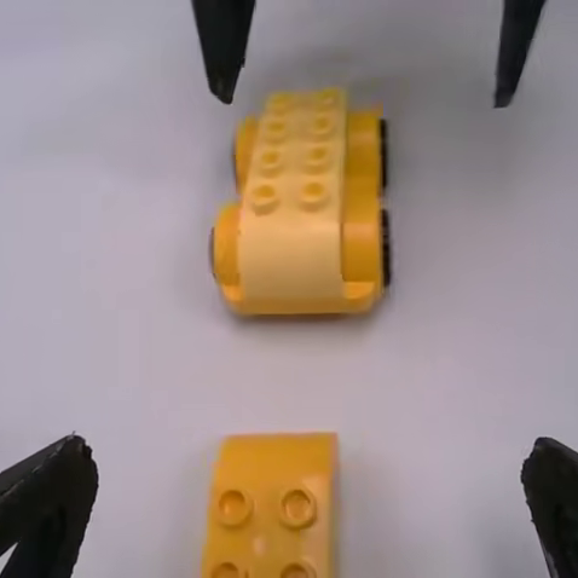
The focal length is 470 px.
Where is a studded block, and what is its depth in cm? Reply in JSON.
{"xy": [270, 508], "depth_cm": 11.6}
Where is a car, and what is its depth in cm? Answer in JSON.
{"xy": [295, 219], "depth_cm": 14.4}
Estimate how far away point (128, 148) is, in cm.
24.3
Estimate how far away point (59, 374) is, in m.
0.17
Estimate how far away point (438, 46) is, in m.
0.25
